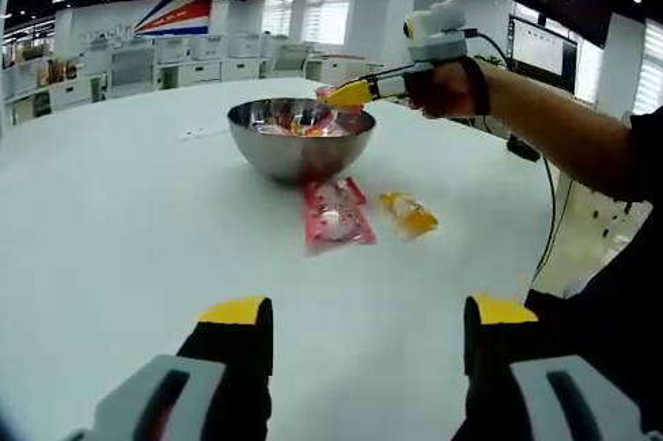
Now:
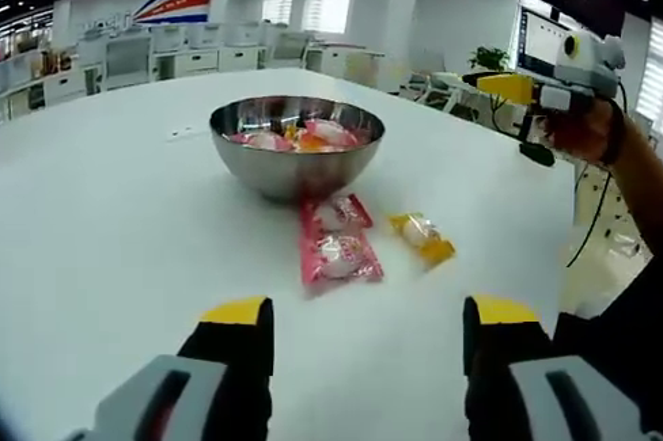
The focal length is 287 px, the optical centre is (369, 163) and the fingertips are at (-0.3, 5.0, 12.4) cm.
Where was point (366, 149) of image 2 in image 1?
[360, 137]
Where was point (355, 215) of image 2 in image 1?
[351, 194]
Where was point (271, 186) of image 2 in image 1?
[279, 168]
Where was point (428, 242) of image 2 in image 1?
[413, 213]
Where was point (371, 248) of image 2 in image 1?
[364, 219]
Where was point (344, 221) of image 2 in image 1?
[342, 198]
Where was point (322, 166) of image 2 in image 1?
[324, 149]
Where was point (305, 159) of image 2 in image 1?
[309, 142]
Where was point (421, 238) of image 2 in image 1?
[407, 211]
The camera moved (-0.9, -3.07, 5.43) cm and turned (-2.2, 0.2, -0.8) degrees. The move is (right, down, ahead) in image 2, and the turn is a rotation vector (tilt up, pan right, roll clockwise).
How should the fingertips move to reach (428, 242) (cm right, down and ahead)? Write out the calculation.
Same point in image 1: (413, 213)
Lens distortion: small
Without the rotation = (413, 213) rotated by (2.2, -0.2, 0.8) degrees = (411, 202)
Parallax in y = 202 - 242 = -40 px
Pixels from centre = 202 - 163 = 39 px
Depth = (focal length * move down - pixels from centre * move ahead) / parallax = (287 * (-3.07) - 39 * 5.43) / (-40) = (-881.09 - 211.77) / (-40) = -1092.86 / (-40) = 27.3 cm
Right of the camera ≈ 5.8 cm
Down from the camera ≈ 7.7 cm
From the fingertips = (right, down, depth) - fingertips = (5.8, 7.7, 27.3) - (-0.3, 5.0, 12.4) = (6.1, 2.7, 14.9) cm
Would the fingertips close on that exact spot? no
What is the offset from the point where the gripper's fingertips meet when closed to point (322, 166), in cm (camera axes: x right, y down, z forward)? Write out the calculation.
Same point in image 1: (324, 149)
Lens distortion: small
Without the rotation = (324, 149) rotated by (2.2, -0.2, 0.8) degrees = (323, 137)
Parallax in y = 137 - 166 = -29 px
Pixels from centre = 137 - 163 = -26 px
Depth = (focal length * move down - pixels from centre * move ahead) / parallax = (287 * (-3.07) - (-26) * 5.43) / (-29) = (-881.09 - (-141.18)) / (-29) = -739.91 / (-29) = 25.5 cm
Right of the camera = (x - centre x) * depth / focal length = (322 - 369) * 25.5 / 287 = -4.2 cm
Down from the camera = (y - centre y) * depth / focal length = (166 - 163) * 25.5 / 287 = 0.3 cm
From the fingertips = (right, down, depth) - fingertips = (-4.2, 0.3, 25.5) - (-0.3, 5.0, 12.4) = (-3.9, -4.7, 13.1) cm
Would the fingertips close on that exact spot? no
